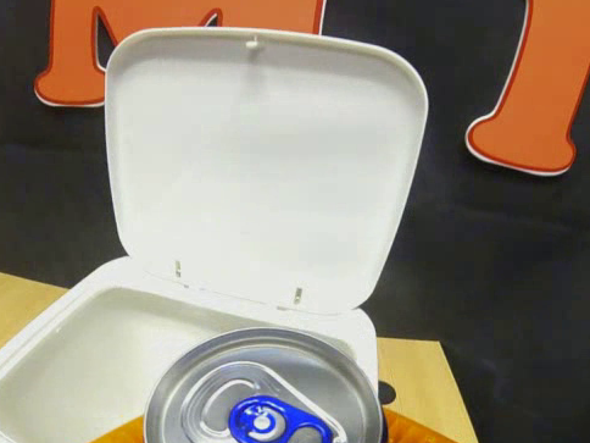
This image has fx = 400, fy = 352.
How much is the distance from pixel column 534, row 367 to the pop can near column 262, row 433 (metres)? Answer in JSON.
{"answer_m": 0.65}
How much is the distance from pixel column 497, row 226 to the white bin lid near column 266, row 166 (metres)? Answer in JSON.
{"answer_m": 0.35}
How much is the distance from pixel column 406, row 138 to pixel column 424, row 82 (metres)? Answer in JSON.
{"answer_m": 0.20}
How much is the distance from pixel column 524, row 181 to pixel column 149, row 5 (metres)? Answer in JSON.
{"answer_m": 0.46}
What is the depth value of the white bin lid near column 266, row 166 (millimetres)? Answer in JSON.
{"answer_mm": 232}
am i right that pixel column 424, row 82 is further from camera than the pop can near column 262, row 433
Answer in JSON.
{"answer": true}
